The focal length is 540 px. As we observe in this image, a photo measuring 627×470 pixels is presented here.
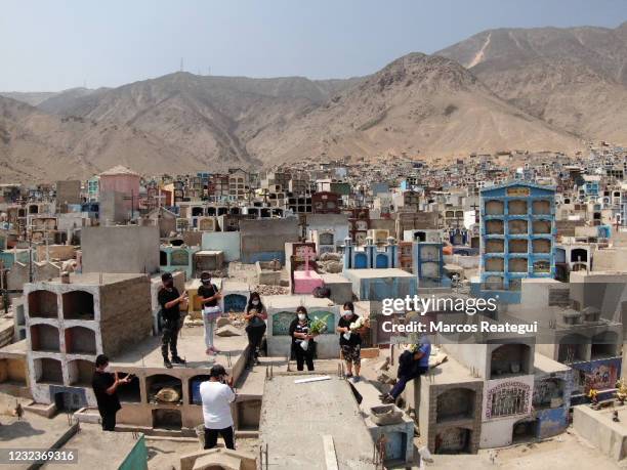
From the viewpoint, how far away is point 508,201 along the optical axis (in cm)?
3350

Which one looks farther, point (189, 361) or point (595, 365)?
point (595, 365)

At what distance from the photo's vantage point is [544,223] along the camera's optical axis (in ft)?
111

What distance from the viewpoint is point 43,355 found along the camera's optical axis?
16797mm

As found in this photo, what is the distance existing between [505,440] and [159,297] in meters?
11.9

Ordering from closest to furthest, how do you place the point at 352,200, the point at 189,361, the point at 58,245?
the point at 189,361, the point at 58,245, the point at 352,200

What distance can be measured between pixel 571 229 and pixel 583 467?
35468 millimetres

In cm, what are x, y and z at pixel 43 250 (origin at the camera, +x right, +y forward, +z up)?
(-1884, 3794, -107)

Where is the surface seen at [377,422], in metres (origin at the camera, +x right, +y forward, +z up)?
(1.61, 13.66, -4.71)

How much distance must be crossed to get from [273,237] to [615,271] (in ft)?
70.7

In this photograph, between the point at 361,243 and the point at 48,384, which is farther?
the point at 361,243

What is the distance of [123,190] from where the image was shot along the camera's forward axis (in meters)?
59.8

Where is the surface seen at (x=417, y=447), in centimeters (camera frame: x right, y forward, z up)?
(297, 1553, -609)

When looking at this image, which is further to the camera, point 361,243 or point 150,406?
point 361,243

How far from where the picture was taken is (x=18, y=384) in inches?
726

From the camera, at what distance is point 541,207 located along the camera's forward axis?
33.8 meters

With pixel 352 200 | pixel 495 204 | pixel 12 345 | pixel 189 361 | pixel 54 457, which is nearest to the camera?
pixel 54 457

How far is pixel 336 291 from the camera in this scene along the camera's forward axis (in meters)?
25.6

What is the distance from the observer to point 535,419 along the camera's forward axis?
699 inches

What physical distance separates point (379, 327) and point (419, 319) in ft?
8.30

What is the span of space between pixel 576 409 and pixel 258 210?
3438 cm

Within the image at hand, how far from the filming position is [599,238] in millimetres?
43594

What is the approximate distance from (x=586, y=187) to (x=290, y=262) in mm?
62609
